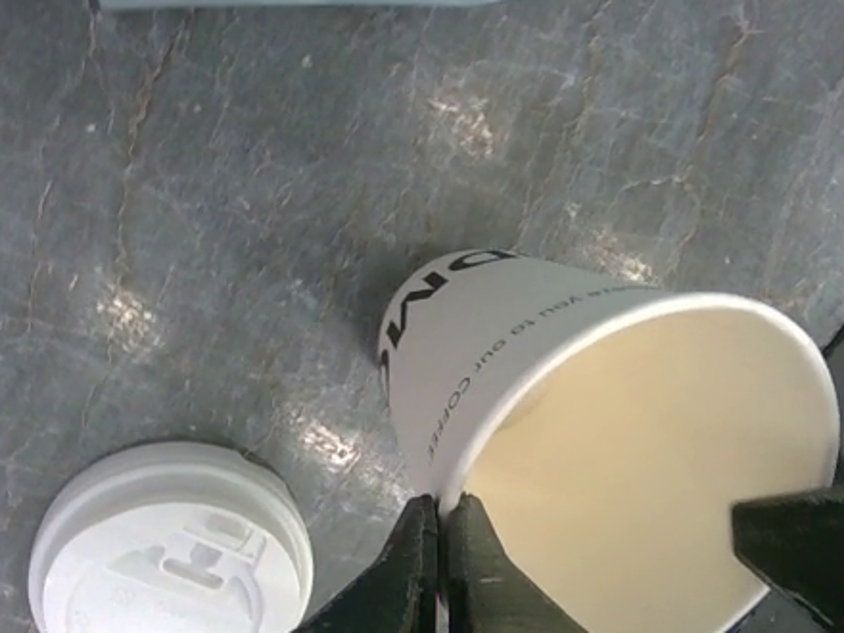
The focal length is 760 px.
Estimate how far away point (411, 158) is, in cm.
23.4
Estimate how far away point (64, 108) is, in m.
0.203
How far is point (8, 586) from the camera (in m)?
0.242
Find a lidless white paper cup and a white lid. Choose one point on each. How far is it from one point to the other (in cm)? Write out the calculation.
Lidless white paper cup: pixel (607, 409), depth ≈ 20.9 cm
White lid: pixel (171, 539), depth ≈ 22.9 cm
Gap across the image ≈ 13.5 cm
Depth gap = 22.9 − 20.9 = 2.0 cm
Total distance = √(gap across the image² + depth gap²) = √(13.5² + 2.0²) = 13.6 cm
